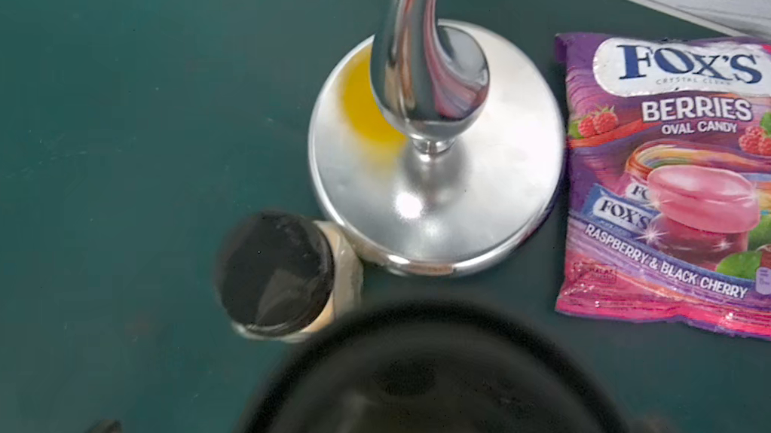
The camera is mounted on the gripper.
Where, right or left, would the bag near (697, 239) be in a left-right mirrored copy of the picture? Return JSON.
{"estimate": "left"}
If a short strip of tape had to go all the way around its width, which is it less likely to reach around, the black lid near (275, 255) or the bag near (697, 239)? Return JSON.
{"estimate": "the bag"}
